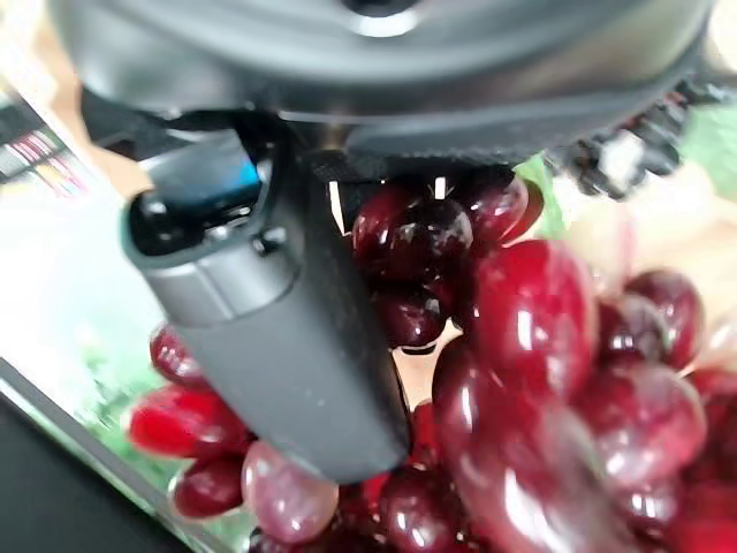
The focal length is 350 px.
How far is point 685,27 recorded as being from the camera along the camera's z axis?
4.1cm

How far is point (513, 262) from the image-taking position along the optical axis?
0.216 ft

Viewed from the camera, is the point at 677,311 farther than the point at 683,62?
Yes

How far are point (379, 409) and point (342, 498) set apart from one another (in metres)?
0.035

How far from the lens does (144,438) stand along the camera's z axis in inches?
3.55

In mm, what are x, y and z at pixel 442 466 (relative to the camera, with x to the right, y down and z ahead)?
(17, 39, 77)

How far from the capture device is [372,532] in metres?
0.088

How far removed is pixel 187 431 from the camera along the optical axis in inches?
3.56

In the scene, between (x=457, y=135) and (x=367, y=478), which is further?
(x=367, y=478)

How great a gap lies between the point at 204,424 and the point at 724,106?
1.030 ft

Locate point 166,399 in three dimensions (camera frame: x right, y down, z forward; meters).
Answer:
(-0.053, 0.029, 0.092)

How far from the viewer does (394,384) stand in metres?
0.079

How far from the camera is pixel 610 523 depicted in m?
0.060

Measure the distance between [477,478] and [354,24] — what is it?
6.9 centimetres

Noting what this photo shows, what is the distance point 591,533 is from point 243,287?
6.9cm

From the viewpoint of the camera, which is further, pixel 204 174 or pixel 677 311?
pixel 677 311

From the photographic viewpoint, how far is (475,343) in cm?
6.9

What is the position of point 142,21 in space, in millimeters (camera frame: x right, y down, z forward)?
(-24, -29, 37)

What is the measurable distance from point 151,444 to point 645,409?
11.0 centimetres

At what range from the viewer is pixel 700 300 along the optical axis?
0.088 metres
